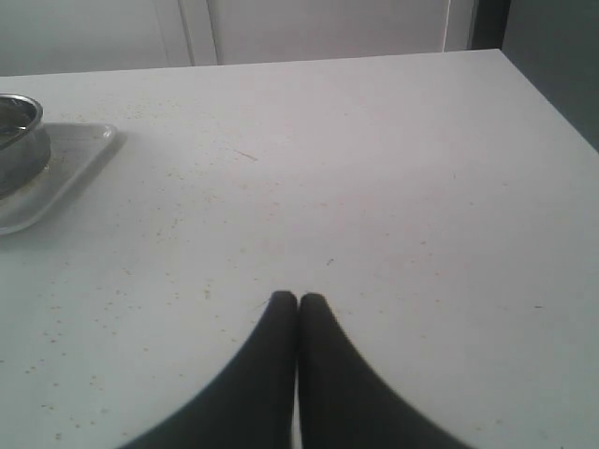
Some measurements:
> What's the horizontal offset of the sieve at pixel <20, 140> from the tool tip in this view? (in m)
0.255 left
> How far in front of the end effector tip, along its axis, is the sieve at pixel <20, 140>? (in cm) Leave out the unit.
32.9
